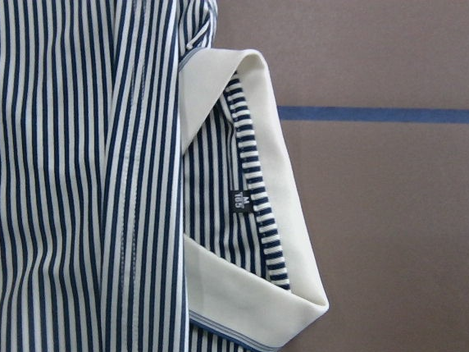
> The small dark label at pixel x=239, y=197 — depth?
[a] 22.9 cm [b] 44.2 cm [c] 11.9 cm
a
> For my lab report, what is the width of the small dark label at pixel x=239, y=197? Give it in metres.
0.013 m.
